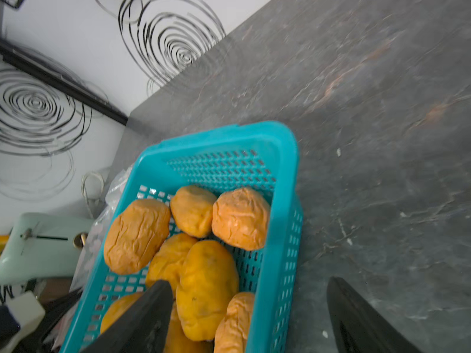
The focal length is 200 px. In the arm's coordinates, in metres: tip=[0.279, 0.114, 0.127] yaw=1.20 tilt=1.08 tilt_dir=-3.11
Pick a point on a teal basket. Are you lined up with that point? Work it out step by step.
Teal basket: pixel (226, 158)
Going straight down, the gripper lands at: (273, 288)
Gap right in the picture ≈ -0.061 m
Gap up in the picture ≈ 0.112 m
Picture right, in the arm's axes = (cos(yaw), sin(yaw)) = (cos(1.20), sin(1.20)) = (0.362, 0.932)
Picture up, in the arm's axes = (-sin(yaw), cos(yaw)) = (-0.932, 0.362)
Move = gap right × picture right + gap up × picture up = -0.061 × (0.362, 0.932) + 0.112 × (-0.932, 0.362) = (-0.126, -0.016) m
Target = tip + move = (0.279, 0.114) + (-0.126, -0.016) = (0.153, 0.098) m
Length of the move = √((-0.126)² + (-0.016)²) = 0.127 m
Lined up (within 0.02 m)? 0.127 ≥ 0.02, so no
